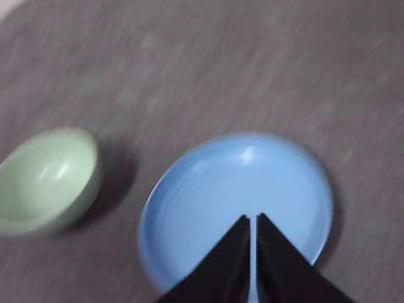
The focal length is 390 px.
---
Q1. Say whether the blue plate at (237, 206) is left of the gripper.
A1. Yes.

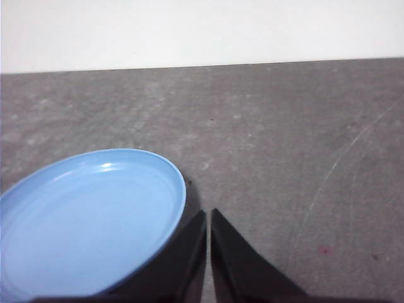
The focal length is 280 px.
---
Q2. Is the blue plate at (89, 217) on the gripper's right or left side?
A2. Left.

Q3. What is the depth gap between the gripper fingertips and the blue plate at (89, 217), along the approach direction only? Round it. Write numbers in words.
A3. Fifteen centimetres.

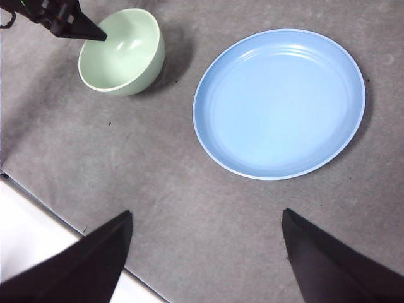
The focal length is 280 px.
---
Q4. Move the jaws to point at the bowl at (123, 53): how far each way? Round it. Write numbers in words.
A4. Thirteen centimetres left, five centimetres up.

